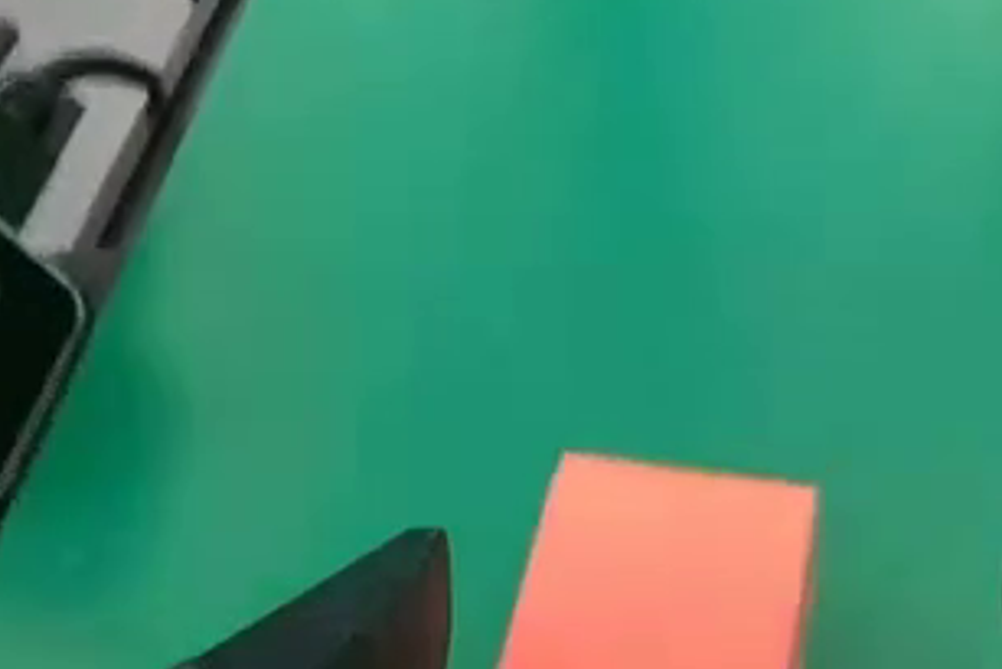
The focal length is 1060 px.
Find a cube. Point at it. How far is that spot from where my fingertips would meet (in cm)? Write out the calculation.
Where the fingertips would meet: at (725, 569), depth ≈ 10.9 cm
Cube: at (657, 621), depth ≈ 12.6 cm
Forward = object depth − fingertip depth = 12.6 − 10.9 = 1.7 cm
Right of the fingertips ≈ -0.6 cm
Down from the fingertips ≈ 0.9 cm
Straight-line distance = √(forward² + right² + down²) = √(1.7² + (-0.6)² + 0.9²) = 2.0 cm
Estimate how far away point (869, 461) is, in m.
0.16
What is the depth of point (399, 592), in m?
0.09
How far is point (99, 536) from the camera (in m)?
0.18
